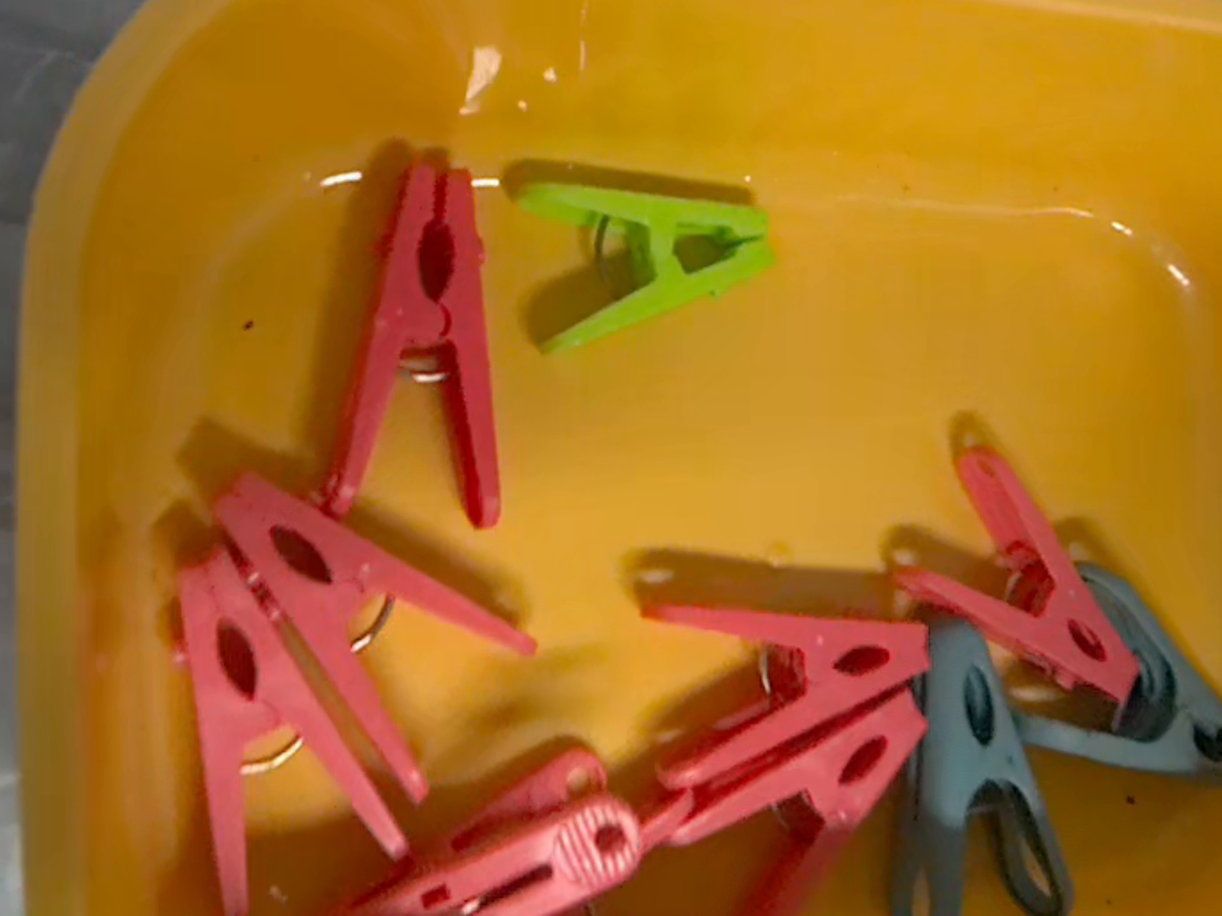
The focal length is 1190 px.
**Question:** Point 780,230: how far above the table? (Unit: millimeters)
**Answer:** 0

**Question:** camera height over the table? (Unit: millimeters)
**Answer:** 205

